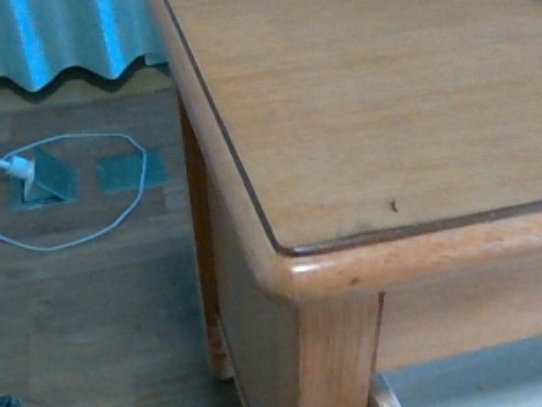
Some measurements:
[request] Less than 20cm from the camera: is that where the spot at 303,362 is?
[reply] No.
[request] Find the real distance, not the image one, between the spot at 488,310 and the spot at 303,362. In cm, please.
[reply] About 9.3cm.
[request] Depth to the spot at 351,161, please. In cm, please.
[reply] About 32.6cm.
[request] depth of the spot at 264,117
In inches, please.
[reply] About 14.3in.
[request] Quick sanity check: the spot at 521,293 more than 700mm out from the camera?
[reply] No.
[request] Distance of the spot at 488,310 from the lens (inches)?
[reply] About 13.2in.
